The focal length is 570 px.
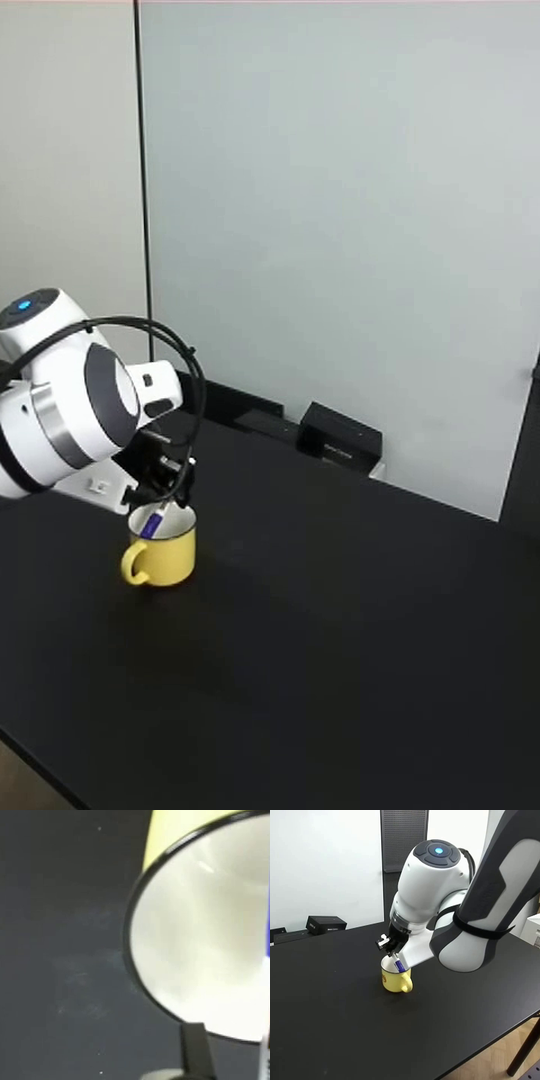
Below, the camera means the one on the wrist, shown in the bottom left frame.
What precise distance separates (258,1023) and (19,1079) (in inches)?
10.03

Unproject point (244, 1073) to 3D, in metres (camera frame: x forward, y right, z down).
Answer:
(0.377, 0.074, 0.087)

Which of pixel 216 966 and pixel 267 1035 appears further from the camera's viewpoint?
pixel 216 966

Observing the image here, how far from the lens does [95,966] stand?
31.7 centimetres

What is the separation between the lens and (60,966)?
12.55 inches

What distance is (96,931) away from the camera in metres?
0.297

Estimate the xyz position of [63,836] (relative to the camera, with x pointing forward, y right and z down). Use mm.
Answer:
(258, -31, -47)

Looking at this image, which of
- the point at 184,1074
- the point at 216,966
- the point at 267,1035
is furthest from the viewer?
the point at 216,966

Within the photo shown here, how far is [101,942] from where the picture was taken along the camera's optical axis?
303mm

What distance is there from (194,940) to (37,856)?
0.368 feet

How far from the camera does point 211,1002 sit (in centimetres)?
19.2

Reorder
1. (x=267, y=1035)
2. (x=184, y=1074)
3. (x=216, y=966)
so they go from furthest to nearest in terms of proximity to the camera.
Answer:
(x=216, y=966) → (x=267, y=1035) → (x=184, y=1074)

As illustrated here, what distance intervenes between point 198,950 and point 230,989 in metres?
0.019

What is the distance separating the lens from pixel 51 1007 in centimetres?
34.6

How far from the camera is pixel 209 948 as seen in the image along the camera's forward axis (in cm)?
18.5

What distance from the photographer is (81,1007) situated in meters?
0.343

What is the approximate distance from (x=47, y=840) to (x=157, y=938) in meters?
0.105

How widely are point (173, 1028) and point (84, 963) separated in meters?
0.073

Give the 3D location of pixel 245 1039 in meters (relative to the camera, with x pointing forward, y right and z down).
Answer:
(0.200, 0.039, 0.034)

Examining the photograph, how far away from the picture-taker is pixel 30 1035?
1.209 ft

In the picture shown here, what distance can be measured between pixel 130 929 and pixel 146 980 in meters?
0.022
